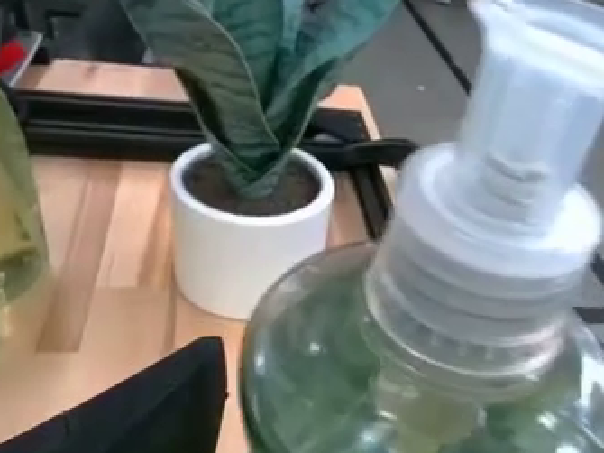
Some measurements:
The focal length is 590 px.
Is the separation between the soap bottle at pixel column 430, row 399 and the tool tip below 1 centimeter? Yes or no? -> No
